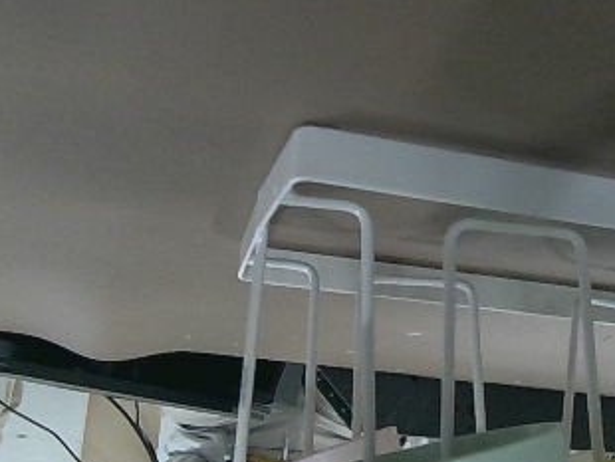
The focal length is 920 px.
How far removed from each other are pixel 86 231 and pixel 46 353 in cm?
32.9

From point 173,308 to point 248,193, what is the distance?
214mm

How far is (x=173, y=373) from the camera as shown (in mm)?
692

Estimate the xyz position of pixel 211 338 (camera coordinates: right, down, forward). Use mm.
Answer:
(-60, 67, 588)

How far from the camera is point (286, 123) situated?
0.773 feet

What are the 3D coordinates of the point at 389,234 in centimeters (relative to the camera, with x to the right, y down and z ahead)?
(2.9, 0.1, 32.5)

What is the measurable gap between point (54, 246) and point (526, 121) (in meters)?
0.231

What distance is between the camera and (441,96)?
0.210m

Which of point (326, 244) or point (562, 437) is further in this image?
point (326, 244)

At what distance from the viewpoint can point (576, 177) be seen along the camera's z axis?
0.242m

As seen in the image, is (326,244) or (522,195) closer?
(522,195)

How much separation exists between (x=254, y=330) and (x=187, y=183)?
0.161 ft

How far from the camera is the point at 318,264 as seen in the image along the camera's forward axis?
359mm

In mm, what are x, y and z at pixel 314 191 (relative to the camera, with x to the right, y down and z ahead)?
(2, -11, 271)

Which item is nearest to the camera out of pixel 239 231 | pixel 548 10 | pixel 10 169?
pixel 548 10

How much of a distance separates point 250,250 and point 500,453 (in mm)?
144

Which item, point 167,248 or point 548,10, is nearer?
point 548,10

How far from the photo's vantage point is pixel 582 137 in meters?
0.223

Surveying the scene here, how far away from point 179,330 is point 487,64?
1.321 feet

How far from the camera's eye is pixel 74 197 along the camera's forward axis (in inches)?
12.44

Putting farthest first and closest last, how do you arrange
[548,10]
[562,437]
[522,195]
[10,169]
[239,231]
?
[239,231]
[10,169]
[522,195]
[562,437]
[548,10]

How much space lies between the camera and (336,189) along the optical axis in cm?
27.3

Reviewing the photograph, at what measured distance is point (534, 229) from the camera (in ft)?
0.861
